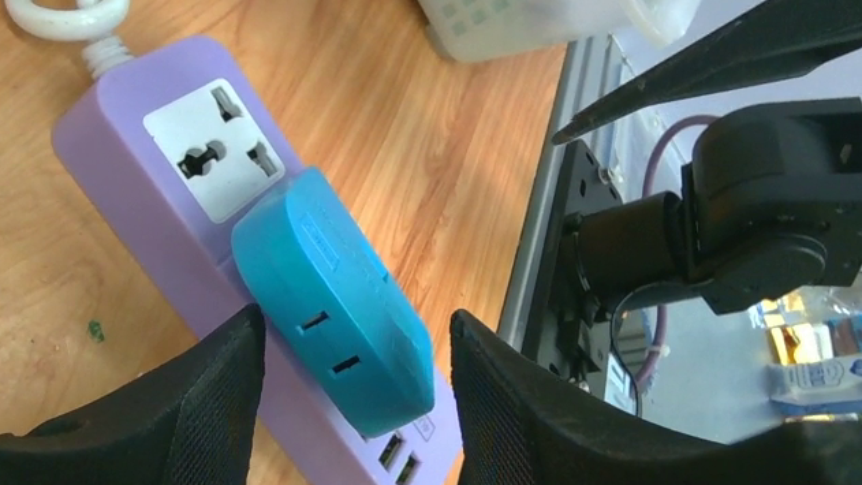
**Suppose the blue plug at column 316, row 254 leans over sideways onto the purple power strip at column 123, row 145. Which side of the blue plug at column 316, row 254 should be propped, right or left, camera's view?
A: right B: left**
B

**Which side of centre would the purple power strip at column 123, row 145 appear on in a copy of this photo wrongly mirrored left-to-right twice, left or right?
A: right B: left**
B

